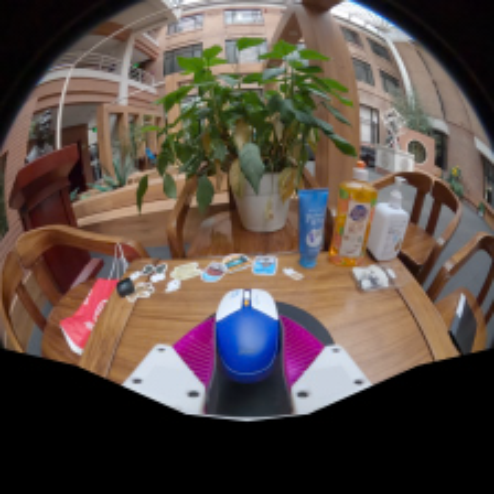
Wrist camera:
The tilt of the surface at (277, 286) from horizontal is 0 deg.
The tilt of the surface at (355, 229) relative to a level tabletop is 90 deg.
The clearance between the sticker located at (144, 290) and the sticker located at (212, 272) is 4.0 in.
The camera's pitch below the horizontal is 32 deg.
